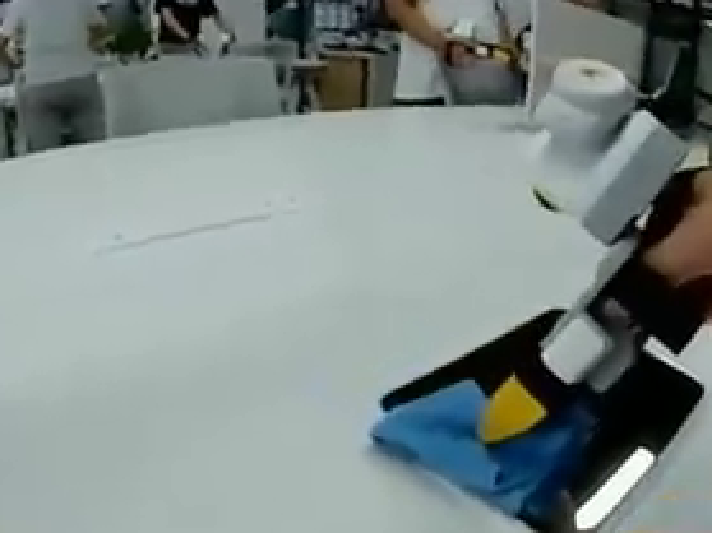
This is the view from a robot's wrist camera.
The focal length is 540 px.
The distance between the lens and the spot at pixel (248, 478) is 28.8 cm.
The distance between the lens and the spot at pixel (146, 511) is 25.7 cm.
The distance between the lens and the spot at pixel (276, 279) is 52.0 cm.
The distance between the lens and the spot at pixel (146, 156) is 99.9 cm.
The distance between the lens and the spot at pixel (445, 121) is 141.1 cm.
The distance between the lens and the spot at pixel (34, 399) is 33.3 cm.
